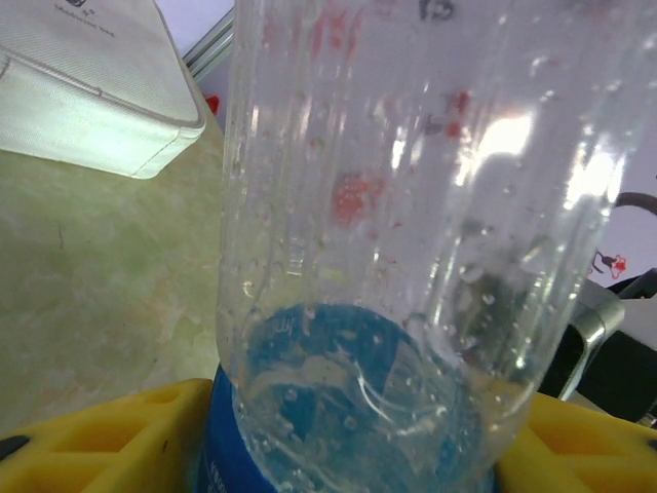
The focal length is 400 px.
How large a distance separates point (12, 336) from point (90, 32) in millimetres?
266

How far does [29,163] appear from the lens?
348 millimetres

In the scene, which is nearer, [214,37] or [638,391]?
[638,391]

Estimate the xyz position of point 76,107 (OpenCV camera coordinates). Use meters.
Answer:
(-0.202, -0.111, 0.321)

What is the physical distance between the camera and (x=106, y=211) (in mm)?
392

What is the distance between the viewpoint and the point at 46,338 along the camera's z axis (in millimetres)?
290

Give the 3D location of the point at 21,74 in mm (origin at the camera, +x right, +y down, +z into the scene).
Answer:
(-215, -120, 279)

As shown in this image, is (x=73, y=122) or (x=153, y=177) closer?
(x=73, y=122)

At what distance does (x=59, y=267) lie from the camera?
0.324 meters

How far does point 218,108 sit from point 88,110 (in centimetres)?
43.7

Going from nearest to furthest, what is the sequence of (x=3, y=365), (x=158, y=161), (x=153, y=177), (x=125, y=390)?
(x=3, y=365) → (x=125, y=390) → (x=158, y=161) → (x=153, y=177)

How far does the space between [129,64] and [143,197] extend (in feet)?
0.448

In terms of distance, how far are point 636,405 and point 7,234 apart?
403mm

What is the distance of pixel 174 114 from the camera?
40.6 cm

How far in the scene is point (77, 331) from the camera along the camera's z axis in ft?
1.023

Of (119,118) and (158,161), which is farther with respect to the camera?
(158,161)

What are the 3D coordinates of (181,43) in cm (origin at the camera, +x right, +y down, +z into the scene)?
(-25.0, -34.4, 67.9)

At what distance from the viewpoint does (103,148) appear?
378 mm

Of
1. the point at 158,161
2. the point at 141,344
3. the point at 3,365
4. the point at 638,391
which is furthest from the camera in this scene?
the point at 158,161

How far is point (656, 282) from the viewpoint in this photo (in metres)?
0.179

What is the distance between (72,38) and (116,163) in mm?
116

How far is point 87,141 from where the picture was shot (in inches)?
14.19

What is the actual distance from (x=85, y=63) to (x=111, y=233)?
0.492 ft
